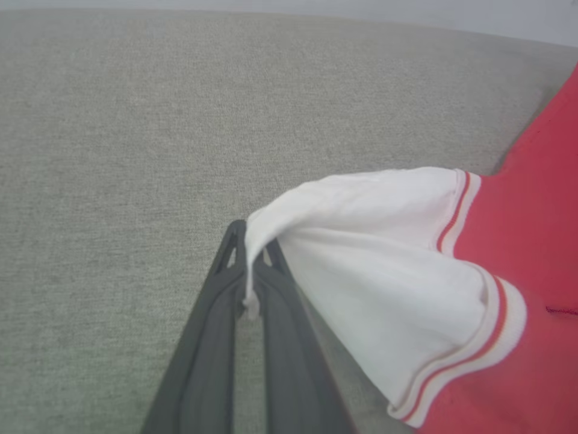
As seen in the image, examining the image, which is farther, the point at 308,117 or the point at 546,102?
the point at 546,102

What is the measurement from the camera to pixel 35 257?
0.448ft

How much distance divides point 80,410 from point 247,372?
71 mm

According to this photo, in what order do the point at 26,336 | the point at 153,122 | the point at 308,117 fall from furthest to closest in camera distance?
the point at 308,117 > the point at 153,122 > the point at 26,336

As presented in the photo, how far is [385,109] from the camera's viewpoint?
24.7 cm

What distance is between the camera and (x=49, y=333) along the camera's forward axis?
123mm

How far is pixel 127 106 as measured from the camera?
200 millimetres

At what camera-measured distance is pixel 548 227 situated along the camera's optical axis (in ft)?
0.65

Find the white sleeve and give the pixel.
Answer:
(358, 241)

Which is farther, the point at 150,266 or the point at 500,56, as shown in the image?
the point at 500,56

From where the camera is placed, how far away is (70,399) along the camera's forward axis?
0.375ft

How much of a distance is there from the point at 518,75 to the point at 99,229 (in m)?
0.43

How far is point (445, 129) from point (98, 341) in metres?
0.28

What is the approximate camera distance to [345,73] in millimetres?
270

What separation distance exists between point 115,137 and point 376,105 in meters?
0.20

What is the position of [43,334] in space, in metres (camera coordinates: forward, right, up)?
(0.122, -0.111, -0.054)

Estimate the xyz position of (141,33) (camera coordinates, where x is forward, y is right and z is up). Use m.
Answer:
(0.264, -0.142, 0.178)

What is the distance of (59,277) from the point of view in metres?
0.14
